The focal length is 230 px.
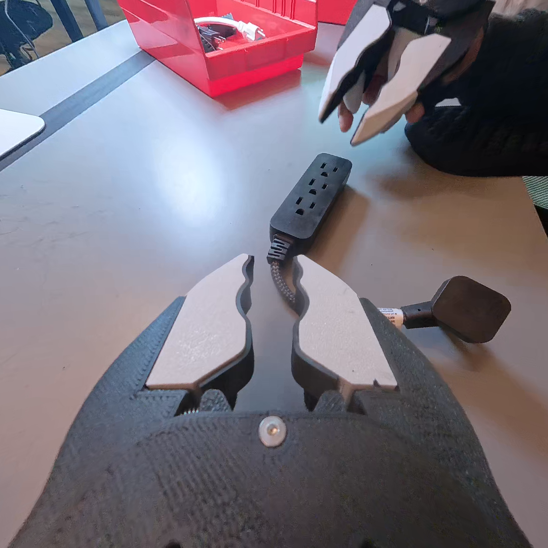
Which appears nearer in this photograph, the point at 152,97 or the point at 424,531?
the point at 424,531

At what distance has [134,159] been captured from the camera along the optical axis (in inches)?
10.55

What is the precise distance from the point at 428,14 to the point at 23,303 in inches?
15.01

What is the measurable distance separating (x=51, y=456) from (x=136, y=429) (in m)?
0.137

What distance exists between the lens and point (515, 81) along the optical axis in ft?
0.784

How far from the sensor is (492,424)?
14.1 cm

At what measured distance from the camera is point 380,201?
0.793 ft

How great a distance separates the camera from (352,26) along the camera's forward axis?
193 millimetres

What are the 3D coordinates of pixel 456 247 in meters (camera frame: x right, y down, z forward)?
(0.168, -0.024, 0.212)

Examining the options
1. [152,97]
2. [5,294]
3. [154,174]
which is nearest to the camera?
[5,294]

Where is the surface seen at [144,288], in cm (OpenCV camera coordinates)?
(-10.4, 1.1, 18.4)

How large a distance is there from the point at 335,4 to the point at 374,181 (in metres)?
0.571

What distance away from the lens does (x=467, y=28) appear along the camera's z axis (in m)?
0.170

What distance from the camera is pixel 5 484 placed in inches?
4.80

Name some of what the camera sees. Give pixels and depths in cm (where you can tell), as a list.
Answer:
- red plastic bin (231, 44)
- black three-outlet power strip (311, 195): 20.7 cm
- flat black angled plug (471, 308): 13.6 cm
- grey tabletop (148, 207): 22.9 cm

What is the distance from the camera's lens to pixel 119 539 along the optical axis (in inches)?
1.44

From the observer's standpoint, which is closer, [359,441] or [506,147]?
[359,441]

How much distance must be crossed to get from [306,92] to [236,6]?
267 mm
